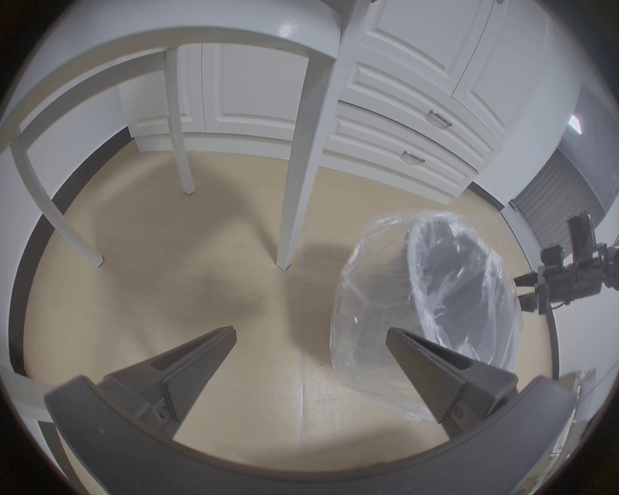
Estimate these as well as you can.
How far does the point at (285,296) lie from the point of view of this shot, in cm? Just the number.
33.0

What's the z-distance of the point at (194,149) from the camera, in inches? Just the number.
21.1

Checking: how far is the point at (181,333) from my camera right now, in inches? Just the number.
9.5

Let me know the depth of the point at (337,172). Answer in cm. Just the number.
64.6

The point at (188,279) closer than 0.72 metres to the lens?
Yes

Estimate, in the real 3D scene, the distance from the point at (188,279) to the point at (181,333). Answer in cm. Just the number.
11.0

